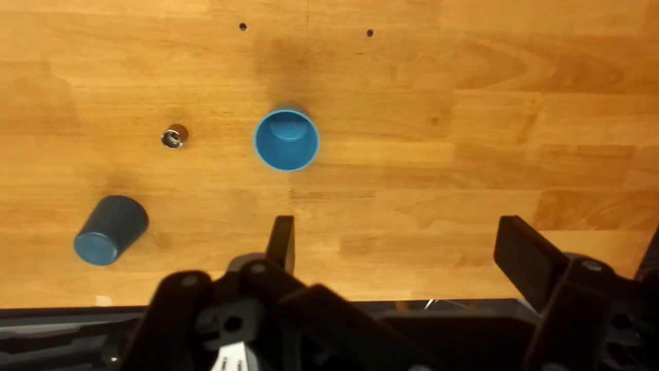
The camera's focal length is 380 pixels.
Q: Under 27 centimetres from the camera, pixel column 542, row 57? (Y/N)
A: N.
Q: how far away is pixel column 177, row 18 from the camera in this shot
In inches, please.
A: 18.0
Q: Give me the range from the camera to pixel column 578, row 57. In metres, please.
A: 0.497
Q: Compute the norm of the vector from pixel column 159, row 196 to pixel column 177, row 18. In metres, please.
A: 0.247
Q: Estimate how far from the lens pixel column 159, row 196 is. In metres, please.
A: 0.554
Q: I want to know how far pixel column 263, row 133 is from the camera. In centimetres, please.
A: 47.9
